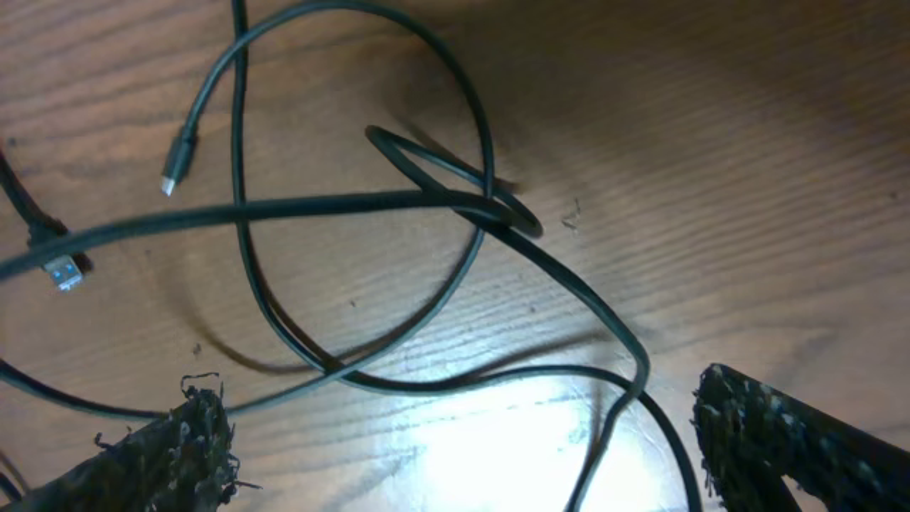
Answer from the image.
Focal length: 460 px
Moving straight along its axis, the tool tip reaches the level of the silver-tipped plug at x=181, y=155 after 0.145 m.
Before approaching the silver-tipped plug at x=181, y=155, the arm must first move 0.129 m to the left and 0.023 m up.
